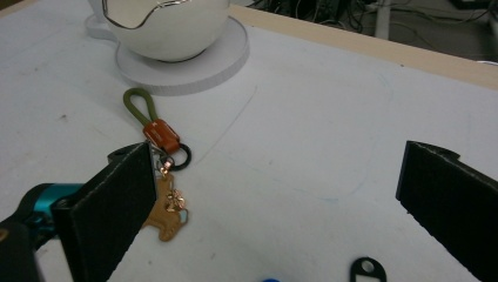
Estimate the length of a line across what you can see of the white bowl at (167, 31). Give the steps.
Actual span ≈ 11.0 cm
Opposite edges: (112, 30), (222, 30)
Span in the image = 222 − 112 = 110 px
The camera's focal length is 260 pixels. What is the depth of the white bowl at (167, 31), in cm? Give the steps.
Depth = focal length × actual span / span in the image = 260 × 11.0 / 110 = 26.0 cm
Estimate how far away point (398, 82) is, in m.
0.276
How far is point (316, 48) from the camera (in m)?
0.322
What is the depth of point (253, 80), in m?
0.290
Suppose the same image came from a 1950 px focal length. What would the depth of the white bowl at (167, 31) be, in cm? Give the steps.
Depth = focal length × actual span / span in the image = 1950 × 11.0 / 110 = 195.0 cm
